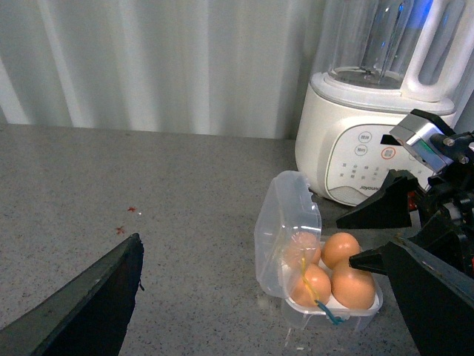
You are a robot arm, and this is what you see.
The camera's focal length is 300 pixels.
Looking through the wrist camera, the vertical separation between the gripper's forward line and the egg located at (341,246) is 0.15 metres down.
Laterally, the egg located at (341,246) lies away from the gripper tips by 0.11 metres to the right.
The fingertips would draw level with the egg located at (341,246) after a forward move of 0.17 metres.
